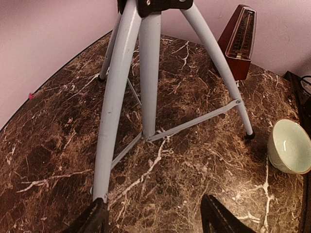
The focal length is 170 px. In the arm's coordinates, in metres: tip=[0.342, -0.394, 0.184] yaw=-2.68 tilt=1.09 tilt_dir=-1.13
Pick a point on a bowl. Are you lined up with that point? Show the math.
Bowl: pixel (291, 147)
Where the gripper would land if lowered vertically: (152, 220)
Gap right in the image ≈ 0.296 m
Gap up in the image ≈ 0.096 m
Image right, in the arm's axes = (cos(yaw), sin(yaw)) = (cos(-2.68), sin(-2.68)) = (-0.895, -0.445)
Image up, in the arm's axes = (-sin(yaw), cos(yaw)) = (0.445, -0.895)
Move = gap right × image right + gap up × image up = 0.296 × (-0.895, -0.445) + 0.096 × (0.445, -0.895) = (-0.222, -0.218) m
Goal = tip + move = (0.342, -0.394) + (-0.222, -0.218) = (0.120, -0.612) m
Distance to move = √((-0.222)² + (-0.218)²) = 0.311 m
Lined up (within 0.02 m)? 0.311 ≥ 0.02, so no
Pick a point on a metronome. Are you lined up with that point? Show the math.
Metronome: pixel (239, 43)
Where the gripper would land if lowered vertically: (152, 220)
Gap right in the image ≈ 0.224 m
Gap up in the image ≈ 0.350 m
Image right, in the arm's axes = (cos(yaw), sin(yaw)) = (cos(-2.68), sin(-2.68)) = (-0.895, -0.445)
Image up, in the arm's axes = (-sin(yaw), cos(yaw)) = (0.445, -0.895)
Move = gap right × image right + gap up × image up = 0.224 × (-0.895, -0.445) + 0.350 × (0.445, -0.895) = (-0.045, -0.413) m
Goal = tip + move = (0.342, -0.394) + (-0.045, -0.413) = (0.297, -0.807) m
Distance to move = √((-0.045)² + (-0.413)²) = 0.415 m
Lined up (within 0.02 m)? 0.415 ≥ 0.02, so no
